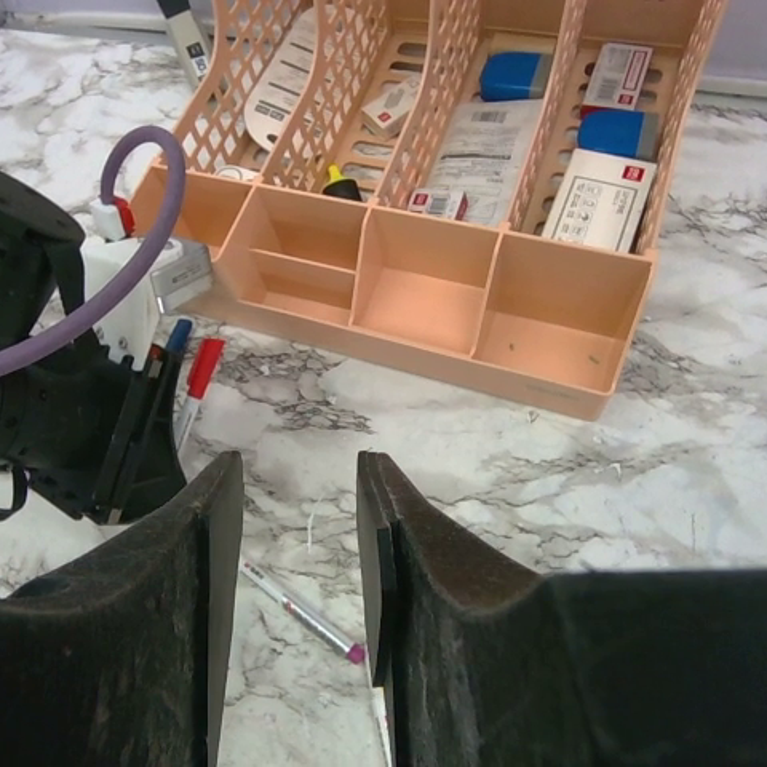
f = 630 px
As the camera sees it, on which side, left or right, is the pen located at 331,635 free to be touched without a sideways swipe also catching the red cap located at 200,376?
right
If someone behind the camera can't find the pen located at 331,635, should I say check to the right or left of the red cap located at 200,376?
right
